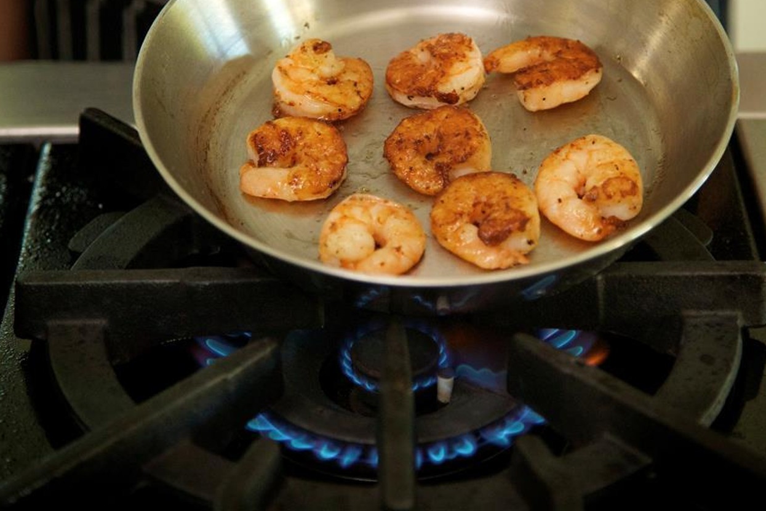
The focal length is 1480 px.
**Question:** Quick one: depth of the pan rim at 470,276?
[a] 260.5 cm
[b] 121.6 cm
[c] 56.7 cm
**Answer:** c

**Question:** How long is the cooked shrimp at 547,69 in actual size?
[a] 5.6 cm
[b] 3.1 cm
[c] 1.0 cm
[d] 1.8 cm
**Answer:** a

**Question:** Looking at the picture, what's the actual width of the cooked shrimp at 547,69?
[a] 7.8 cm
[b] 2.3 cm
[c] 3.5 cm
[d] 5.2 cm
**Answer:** c

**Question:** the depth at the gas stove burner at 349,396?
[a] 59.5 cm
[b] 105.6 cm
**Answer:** a

